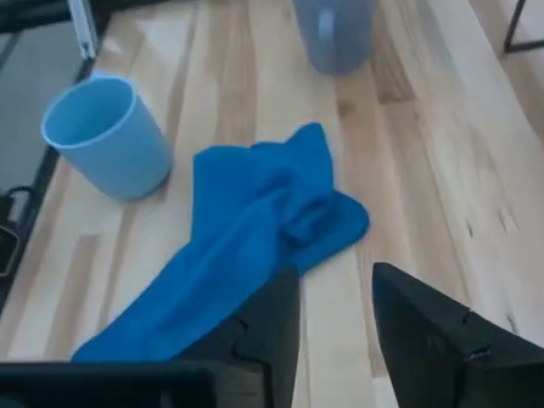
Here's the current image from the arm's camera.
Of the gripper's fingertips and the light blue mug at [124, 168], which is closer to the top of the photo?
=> The light blue mug at [124, 168].
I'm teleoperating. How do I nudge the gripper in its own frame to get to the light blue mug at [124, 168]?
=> Left by 167 mm, down by 35 mm and forward by 250 mm.
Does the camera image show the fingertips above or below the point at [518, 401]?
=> Above.
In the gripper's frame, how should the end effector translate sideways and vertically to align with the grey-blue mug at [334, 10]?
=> Right by 23 mm and up by 101 mm.
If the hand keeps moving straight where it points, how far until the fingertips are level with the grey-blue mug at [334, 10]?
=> 320 mm.
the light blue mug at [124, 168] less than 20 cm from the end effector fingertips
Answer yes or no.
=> No.
